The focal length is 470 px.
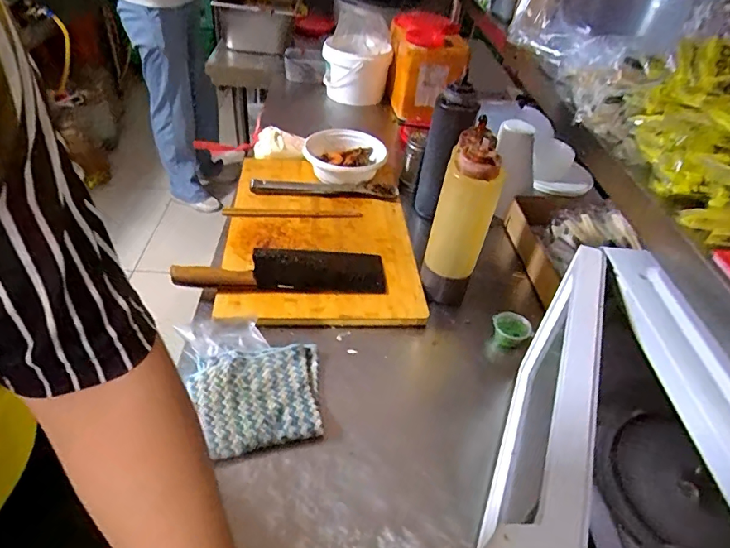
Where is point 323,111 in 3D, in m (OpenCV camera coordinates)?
(-0.119, -0.463, 1.350)

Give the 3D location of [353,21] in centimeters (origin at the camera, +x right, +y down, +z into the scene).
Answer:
(-3.0, -68.7, 128.7)

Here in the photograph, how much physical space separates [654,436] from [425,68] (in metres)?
0.945

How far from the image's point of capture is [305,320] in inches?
27.63

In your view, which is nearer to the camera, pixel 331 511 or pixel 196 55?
pixel 331 511

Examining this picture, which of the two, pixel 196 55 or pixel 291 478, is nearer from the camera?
pixel 291 478

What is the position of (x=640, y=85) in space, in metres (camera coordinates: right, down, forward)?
(0.319, -0.218, 0.549)

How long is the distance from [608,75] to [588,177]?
0.534m

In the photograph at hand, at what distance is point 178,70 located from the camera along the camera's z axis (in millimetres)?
1847

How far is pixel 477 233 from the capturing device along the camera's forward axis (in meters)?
0.679

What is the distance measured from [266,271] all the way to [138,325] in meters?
0.425

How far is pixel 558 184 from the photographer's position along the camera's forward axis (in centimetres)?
112.1

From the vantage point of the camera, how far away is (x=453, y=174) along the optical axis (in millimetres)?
642

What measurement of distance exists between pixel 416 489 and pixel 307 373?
0.195 metres

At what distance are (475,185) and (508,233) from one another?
1.036 ft

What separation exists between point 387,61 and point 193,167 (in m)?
1.179

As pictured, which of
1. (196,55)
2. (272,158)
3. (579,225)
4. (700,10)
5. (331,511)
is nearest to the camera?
(331,511)

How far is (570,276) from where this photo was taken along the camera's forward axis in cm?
56.3

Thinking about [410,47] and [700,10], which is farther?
[410,47]

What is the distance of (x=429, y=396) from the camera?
25.88 inches

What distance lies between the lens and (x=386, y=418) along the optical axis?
0.610 m

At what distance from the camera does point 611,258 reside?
0.506m

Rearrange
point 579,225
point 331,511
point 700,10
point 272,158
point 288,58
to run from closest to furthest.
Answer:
point 331,511 < point 700,10 < point 579,225 < point 272,158 < point 288,58
